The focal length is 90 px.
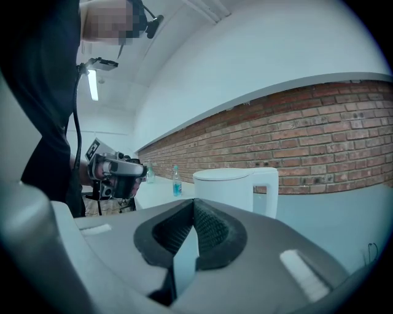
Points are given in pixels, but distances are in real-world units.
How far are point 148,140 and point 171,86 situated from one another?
1136 mm

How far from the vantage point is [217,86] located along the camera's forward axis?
0.648m

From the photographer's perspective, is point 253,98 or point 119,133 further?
point 119,133

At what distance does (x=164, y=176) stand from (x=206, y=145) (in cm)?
101.9

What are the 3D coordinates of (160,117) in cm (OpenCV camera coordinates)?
(-55.0, -57.9, 138.6)

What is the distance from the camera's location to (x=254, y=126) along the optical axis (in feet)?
1.912

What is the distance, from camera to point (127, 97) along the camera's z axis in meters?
2.314

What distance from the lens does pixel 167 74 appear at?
1.319 metres

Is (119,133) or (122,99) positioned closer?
(122,99)

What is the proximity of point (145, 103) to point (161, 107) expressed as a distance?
1.180 meters

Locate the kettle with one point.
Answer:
[233, 187]

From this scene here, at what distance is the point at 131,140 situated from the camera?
119.79 inches

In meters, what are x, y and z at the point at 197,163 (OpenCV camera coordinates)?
(0.033, 0.106, 0.973)

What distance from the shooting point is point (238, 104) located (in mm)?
610

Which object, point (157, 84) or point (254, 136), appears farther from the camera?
point (157, 84)

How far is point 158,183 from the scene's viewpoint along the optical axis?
1123 mm

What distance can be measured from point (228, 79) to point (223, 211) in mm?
823

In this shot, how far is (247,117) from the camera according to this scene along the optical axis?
617 mm
